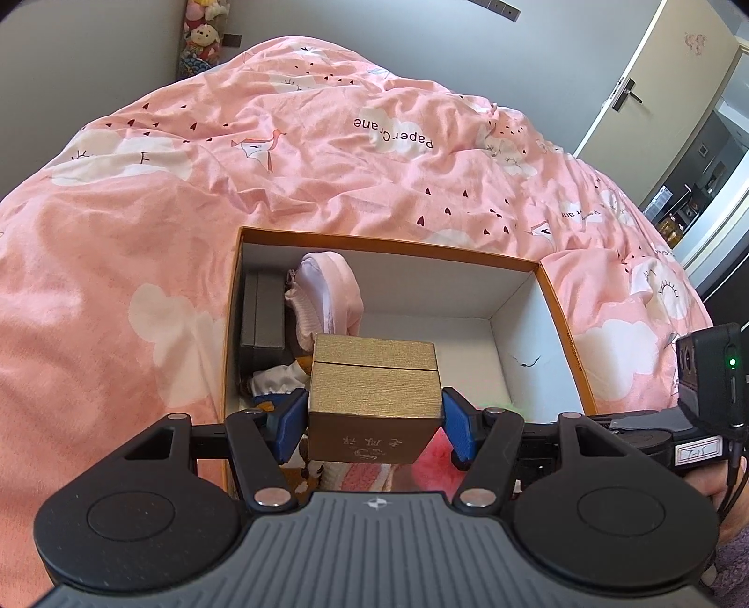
From the image, the width of the gold gift box at pixel <374, 393> is estimated at 0.053 m.
For the dark grey case versus the gold gift box at pixel <374, 393>, the deeper object is the dark grey case.
From the camera's viewpoint, the closer of the orange-rimmed cardboard box at pixel <388, 243> and the pink quilt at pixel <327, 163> is the orange-rimmed cardboard box.
